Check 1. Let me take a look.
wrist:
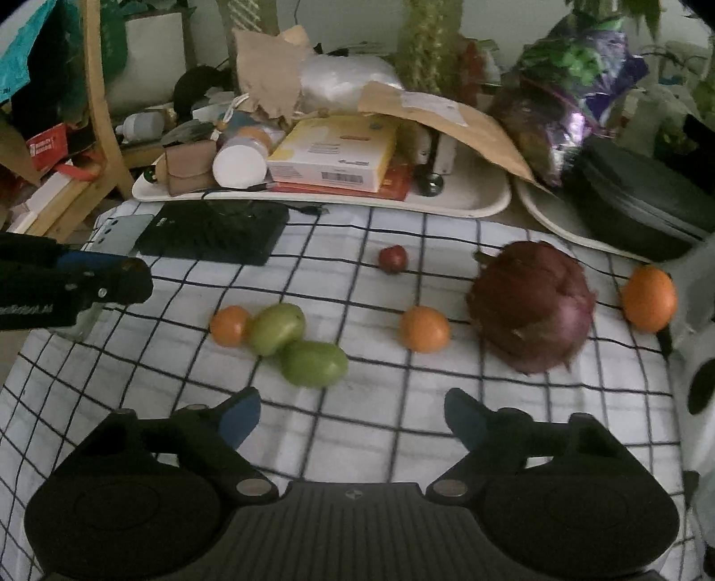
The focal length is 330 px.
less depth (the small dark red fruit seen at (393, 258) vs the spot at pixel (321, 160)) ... The small dark red fruit seen at (393, 258)
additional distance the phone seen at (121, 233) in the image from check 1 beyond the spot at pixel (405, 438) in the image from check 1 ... 0.113 meters
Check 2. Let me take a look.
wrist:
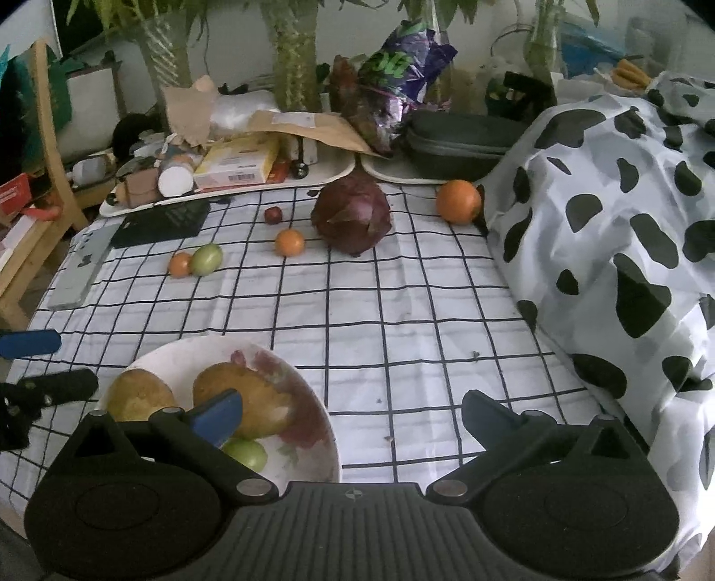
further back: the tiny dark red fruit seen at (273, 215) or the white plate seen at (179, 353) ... The tiny dark red fruit
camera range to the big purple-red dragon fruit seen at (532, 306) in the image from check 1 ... 0.149 meters
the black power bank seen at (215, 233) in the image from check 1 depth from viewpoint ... 0.270 meters
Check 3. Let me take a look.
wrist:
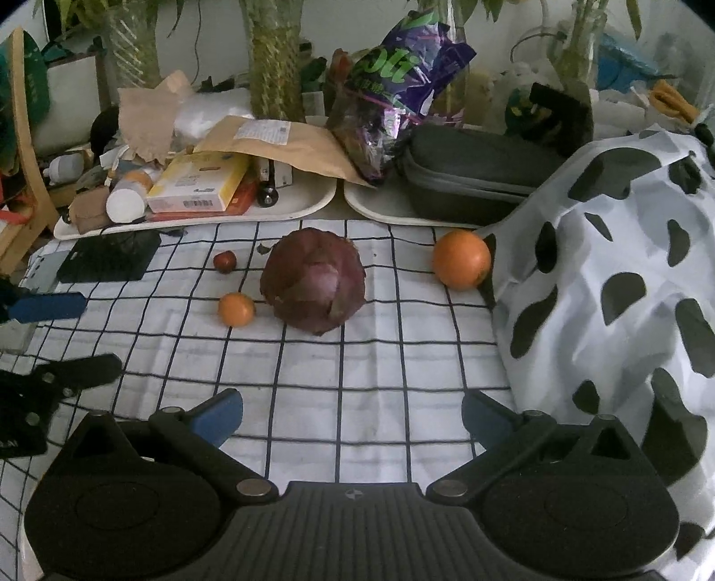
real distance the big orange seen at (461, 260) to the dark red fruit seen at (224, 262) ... 0.209 meters
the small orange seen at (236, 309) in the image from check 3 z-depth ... 0.251 meters
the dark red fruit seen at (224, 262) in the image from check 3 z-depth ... 0.293 meters
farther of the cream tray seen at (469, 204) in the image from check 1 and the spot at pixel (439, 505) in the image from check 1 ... The cream tray seen at (469, 204) in the image from check 1
